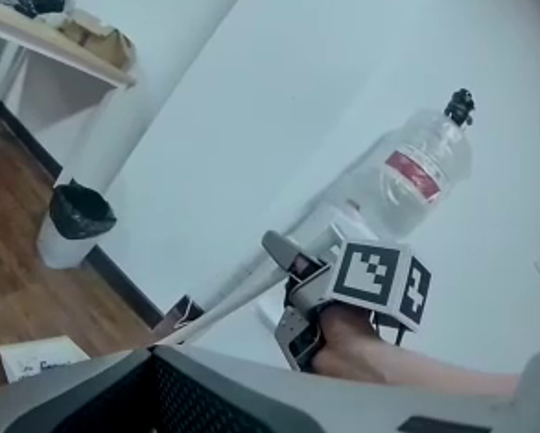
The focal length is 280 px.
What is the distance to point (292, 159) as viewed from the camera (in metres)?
0.955

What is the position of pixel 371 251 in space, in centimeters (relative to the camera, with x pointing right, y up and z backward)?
(9.5, -3.2, -27.4)

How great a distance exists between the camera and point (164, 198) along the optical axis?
38.92 inches

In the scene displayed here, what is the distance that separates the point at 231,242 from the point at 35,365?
75.6 centimetres

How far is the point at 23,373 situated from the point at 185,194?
790 millimetres

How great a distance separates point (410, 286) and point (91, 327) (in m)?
0.989

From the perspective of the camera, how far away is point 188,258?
1024 mm

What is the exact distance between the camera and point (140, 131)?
119.6cm

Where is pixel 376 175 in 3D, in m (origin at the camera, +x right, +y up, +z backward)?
(0.365, 0.132, -0.988)

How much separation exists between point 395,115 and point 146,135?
991 millimetres

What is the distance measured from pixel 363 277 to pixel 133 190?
3.134 feet

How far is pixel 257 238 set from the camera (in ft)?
4.005

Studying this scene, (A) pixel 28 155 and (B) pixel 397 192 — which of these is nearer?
(B) pixel 397 192

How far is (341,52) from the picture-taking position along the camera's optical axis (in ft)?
2.932

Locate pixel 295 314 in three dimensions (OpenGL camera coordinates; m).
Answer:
(0.031, -0.105, -0.310)

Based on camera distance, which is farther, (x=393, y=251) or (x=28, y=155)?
(x=28, y=155)

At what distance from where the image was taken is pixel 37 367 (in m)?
0.540

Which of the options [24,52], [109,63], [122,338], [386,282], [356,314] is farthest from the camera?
[24,52]

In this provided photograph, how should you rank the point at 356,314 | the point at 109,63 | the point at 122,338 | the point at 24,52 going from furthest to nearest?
the point at 24,52 → the point at 109,63 → the point at 122,338 → the point at 356,314

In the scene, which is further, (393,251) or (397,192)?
(397,192)

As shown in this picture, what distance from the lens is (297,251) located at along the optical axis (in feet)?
1.088

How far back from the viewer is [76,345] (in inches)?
27.67

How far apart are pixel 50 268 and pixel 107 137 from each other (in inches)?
28.87
